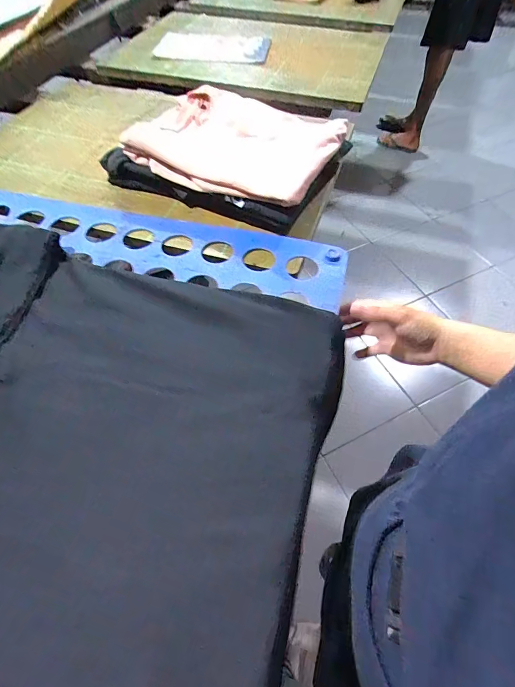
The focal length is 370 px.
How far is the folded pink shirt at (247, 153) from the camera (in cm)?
52.5
